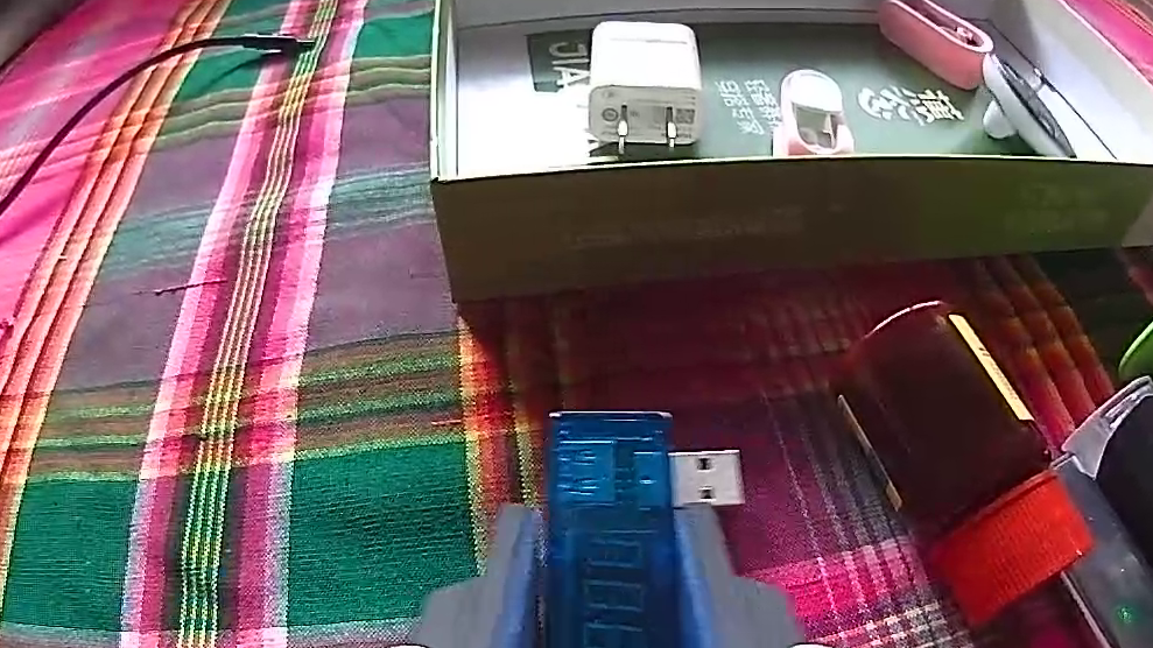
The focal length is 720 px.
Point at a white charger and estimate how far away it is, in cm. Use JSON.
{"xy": [647, 69], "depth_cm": 19.5}
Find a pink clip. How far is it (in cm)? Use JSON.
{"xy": [920, 27], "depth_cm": 23.5}
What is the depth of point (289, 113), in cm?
22.1
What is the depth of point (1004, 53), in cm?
25.8
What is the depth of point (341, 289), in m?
0.170
